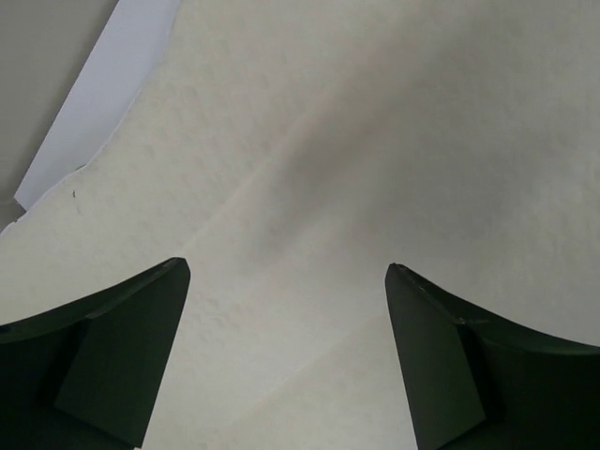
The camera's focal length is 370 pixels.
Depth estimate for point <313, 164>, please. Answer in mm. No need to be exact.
216 mm
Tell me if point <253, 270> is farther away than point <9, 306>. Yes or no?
no
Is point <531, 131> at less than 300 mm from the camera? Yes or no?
yes
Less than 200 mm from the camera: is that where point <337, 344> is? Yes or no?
no
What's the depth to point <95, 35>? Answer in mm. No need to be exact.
322 mm
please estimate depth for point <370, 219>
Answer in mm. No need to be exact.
212 mm
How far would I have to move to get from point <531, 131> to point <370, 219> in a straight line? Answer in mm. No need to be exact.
89 mm
